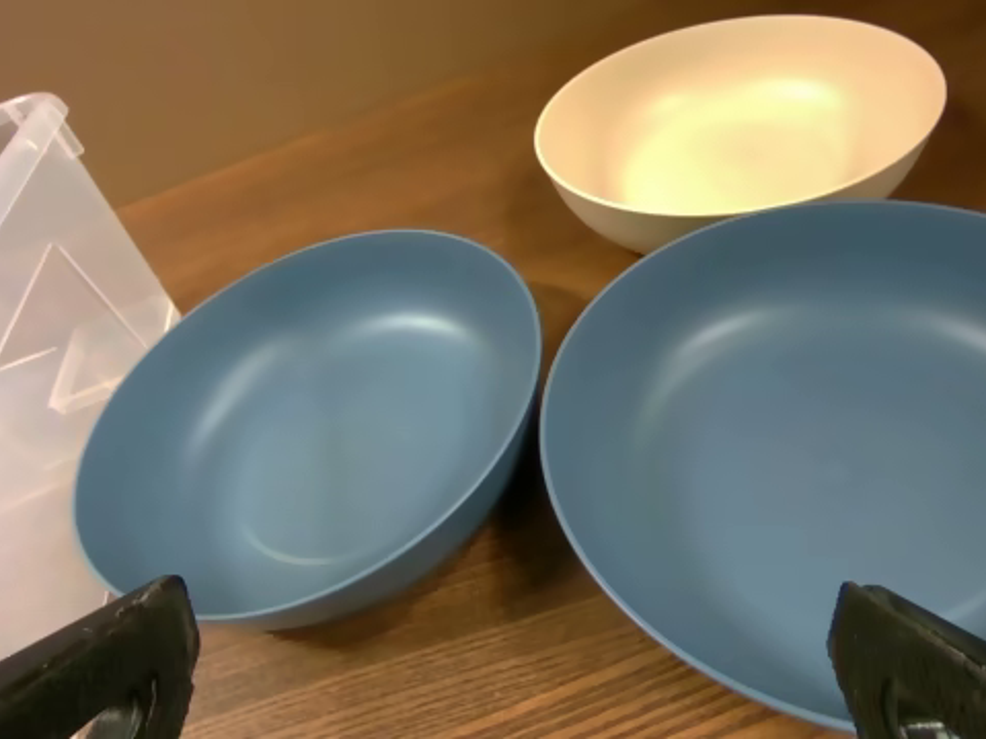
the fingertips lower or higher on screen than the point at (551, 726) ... Higher
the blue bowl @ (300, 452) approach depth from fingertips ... 19.3cm
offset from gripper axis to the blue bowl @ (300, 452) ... Left by 10.8cm, then down by 9.4cm
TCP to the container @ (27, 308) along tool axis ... 18.9cm
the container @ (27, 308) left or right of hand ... Left
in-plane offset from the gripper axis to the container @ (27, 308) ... Left by 21.2cm, then down by 2.2cm
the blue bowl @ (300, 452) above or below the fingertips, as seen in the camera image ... Above
